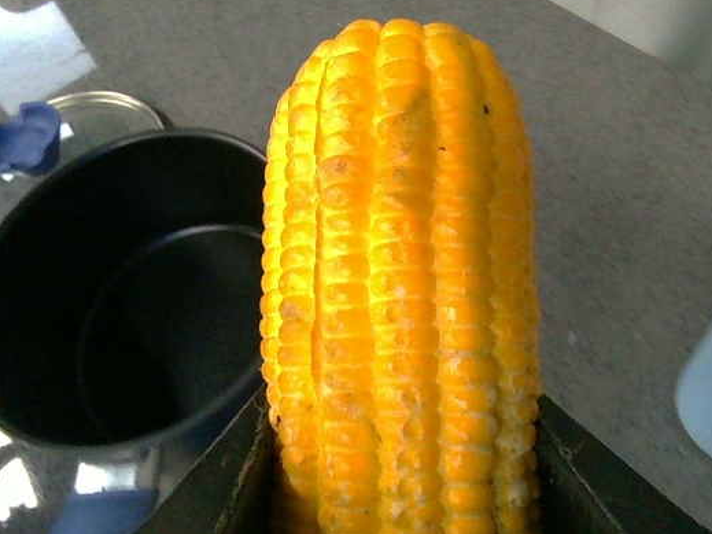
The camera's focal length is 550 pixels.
### how far ahead along the gripper direction is the lid at (17, 151)
In centimetres, please. No need to be exact.
26 cm.

### side-to-side offset of the lid at (17, 151) from fingertips
In centimetres, please. No need to be exact.
Left: 22 cm.

